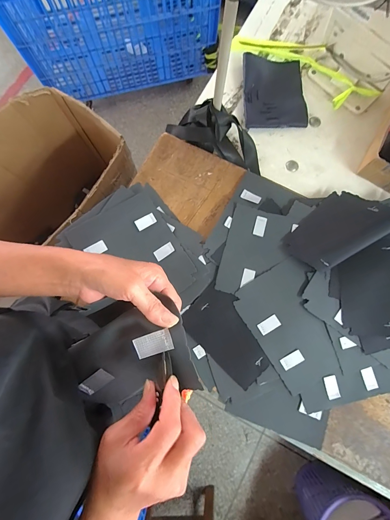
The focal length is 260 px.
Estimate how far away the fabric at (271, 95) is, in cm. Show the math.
Edge pixels: (250, 53), (250, 129)
Physical size ~ 16.0 cm
Size in the image = 129 - 53 = 76 px
Depth = focal length * physical size / size in the image = 260 * 16.0 / 76 = 54.7 cm
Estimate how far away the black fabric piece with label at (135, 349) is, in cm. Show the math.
Edge pixels: (73, 363), (186, 337)
Physical size ~ 12.1 cm
Size in the image = sqrt((186 - 73)**2 + (363 - 337)**2) = 116 px
Depth = focal length * physical size / size in the image = 260 * 12.1 / 116 = 27.1 cm
